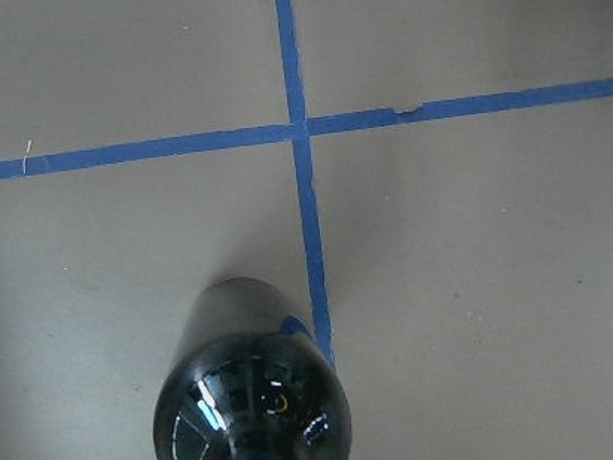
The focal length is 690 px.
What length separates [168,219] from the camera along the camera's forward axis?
15.22 inches

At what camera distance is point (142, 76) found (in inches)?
14.89

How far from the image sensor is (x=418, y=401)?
1.350ft

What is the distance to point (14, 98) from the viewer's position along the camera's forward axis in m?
0.37

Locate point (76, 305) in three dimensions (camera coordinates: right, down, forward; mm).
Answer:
(-132, 44, 385)

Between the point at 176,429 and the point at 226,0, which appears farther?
the point at 226,0

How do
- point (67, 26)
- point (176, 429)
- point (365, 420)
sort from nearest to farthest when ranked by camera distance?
1. point (176, 429)
2. point (67, 26)
3. point (365, 420)

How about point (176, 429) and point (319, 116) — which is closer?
point (176, 429)

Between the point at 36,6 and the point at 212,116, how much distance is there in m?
0.11

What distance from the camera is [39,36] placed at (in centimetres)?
37.0

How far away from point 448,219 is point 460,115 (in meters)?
0.06

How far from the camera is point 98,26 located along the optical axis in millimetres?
373

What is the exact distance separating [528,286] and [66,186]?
0.896 ft

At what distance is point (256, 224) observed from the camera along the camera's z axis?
39.2 cm

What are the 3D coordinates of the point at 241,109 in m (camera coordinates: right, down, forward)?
(-0.036, -0.068, 0.386)

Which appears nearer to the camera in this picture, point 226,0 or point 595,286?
point 226,0

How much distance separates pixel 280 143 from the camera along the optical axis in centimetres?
39.0

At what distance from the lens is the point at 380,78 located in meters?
0.39

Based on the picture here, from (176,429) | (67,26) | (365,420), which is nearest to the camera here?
(176,429)

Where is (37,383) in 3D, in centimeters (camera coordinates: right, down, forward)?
(-15.5, 8.9, 38.7)

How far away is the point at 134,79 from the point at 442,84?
0.17m

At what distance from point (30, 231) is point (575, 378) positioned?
33.0 centimetres

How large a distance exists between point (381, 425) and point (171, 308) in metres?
0.14
